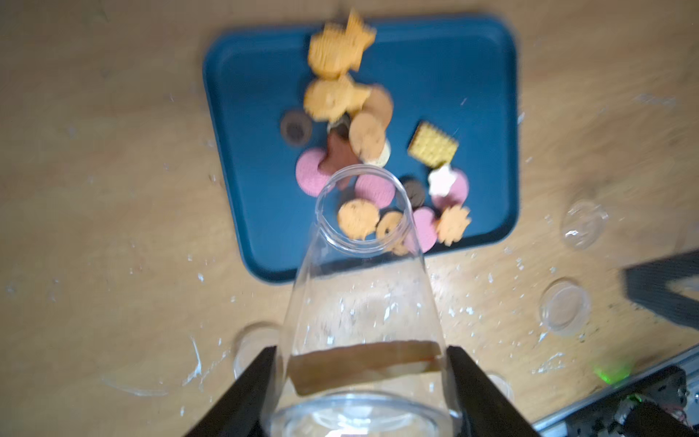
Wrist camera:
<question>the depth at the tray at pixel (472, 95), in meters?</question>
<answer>Depth: 0.261 meters.</answer>
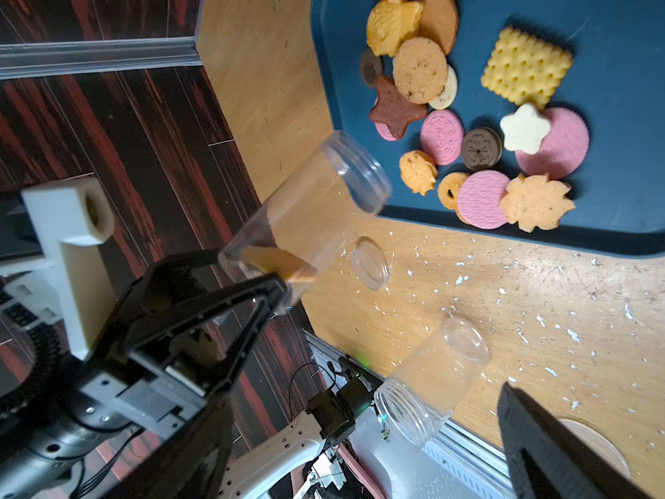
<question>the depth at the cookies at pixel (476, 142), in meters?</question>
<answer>Depth: 0.201 meters.</answer>
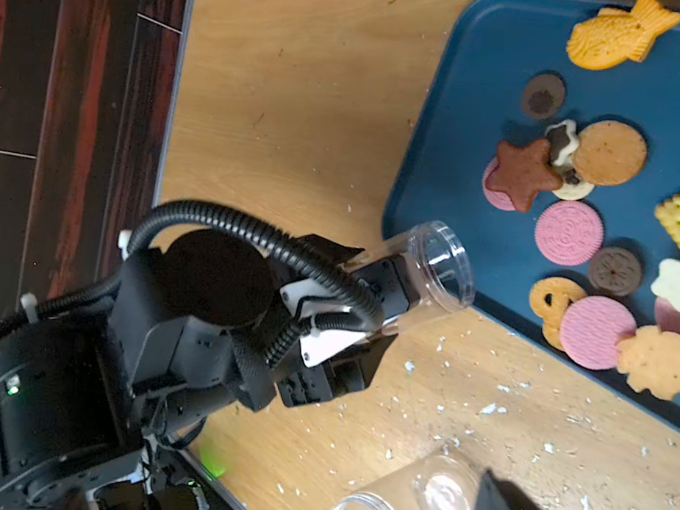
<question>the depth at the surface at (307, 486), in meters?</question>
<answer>Depth: 0.519 meters.</answer>
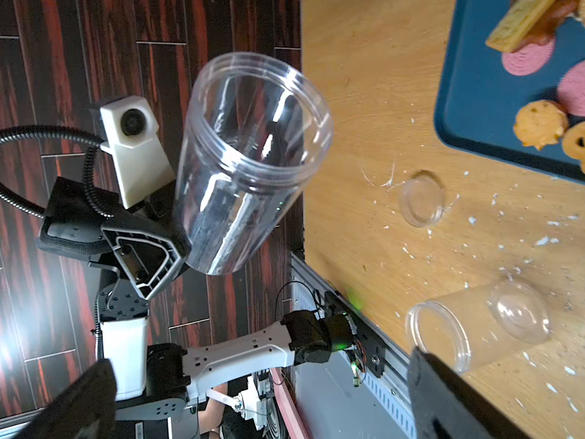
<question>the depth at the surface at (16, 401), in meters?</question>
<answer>Depth: 0.725 meters.</answer>
